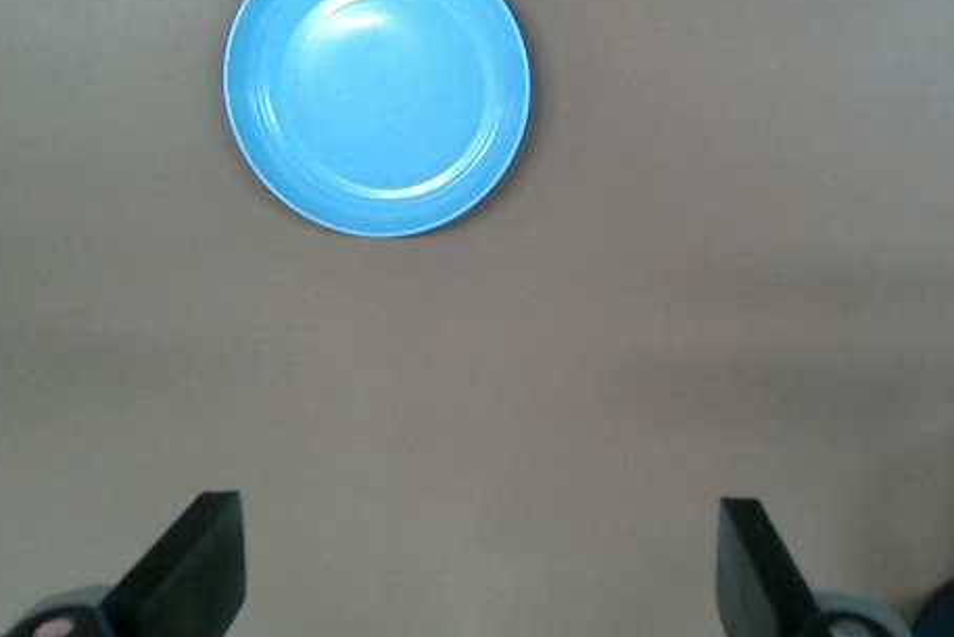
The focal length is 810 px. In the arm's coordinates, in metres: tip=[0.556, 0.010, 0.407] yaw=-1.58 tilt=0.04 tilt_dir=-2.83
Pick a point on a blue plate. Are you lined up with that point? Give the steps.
Blue plate: at (376, 57)
Where the gripper would land: (513, 218)
Gap right in the image ≈ -0.089 m
Gap up in the image ≈ 0.111 m
Image right, in the arm's axes = (cos(yaw), sin(yaw)) = (cos(-1.58), sin(-1.58)) = (-0.009, -1.000)
Image up, in the arm's axes = (-sin(yaw), cos(yaw)) = (1.000, -0.009)
Move = gap right · image right + gap up · image up = -0.089 · (-0.009, -1.000) + 0.111 · (1.000, -0.009) = (0.112, 0.088) m
New position = tip + move = (0.556, 0.010) + (0.112, 0.088) = (0.668, 0.098) m
Distance to move = √(0.112² + 0.088²) = 0.142 m
Lined up (within 0.02 m)? 0.142 ≥ 0.02, so no
